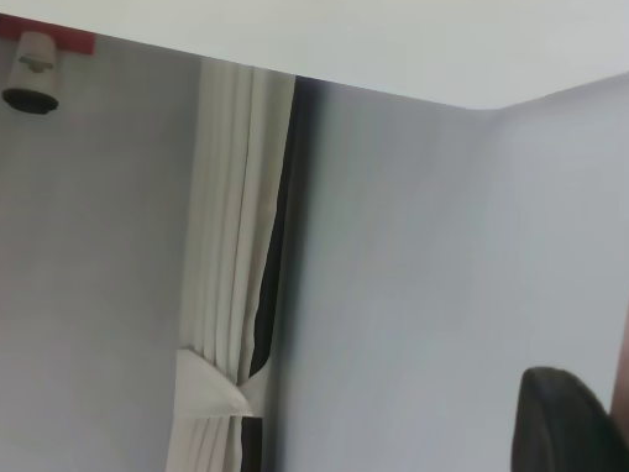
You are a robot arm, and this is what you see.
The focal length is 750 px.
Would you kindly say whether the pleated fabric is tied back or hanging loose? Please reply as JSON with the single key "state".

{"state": "tied back"}

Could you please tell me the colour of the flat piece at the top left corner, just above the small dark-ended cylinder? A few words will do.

Red

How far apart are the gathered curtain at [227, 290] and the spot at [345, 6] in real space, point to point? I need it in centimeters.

68.9

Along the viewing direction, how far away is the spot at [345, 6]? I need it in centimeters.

45.6

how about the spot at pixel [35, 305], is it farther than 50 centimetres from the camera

Yes

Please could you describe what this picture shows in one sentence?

A tilted view shows a cream pleated curtain gathered with a band between plain grey and pale bluish surfaces, with a large white surface across the top, a small dark-ended cylinder at the upper left and a dark rounded object at the lower right.

